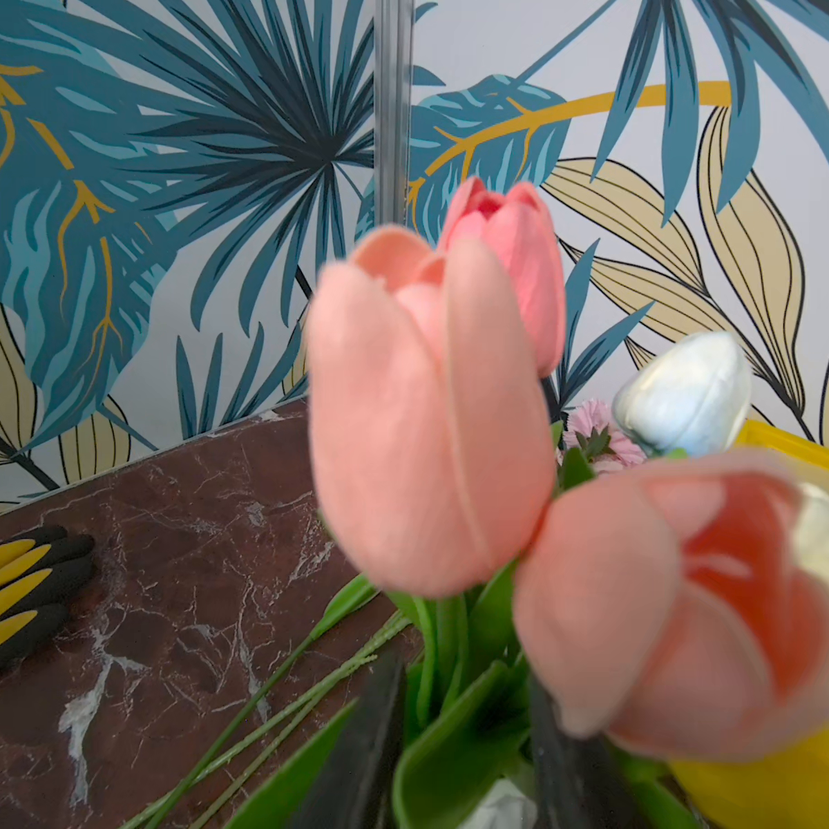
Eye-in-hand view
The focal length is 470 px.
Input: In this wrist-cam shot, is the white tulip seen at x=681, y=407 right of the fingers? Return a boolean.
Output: true
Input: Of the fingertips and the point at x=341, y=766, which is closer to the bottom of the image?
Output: The point at x=341, y=766 is nearer the bottom of the image than the fingertips.
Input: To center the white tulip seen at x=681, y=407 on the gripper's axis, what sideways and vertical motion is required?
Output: Move the gripper 6.1cm right and 2.8cm up.
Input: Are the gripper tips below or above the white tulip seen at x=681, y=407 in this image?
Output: The gripper tips appear below the white tulip seen at x=681, y=407 in the image.
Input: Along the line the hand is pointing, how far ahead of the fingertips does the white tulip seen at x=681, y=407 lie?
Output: Something like 5.9cm.
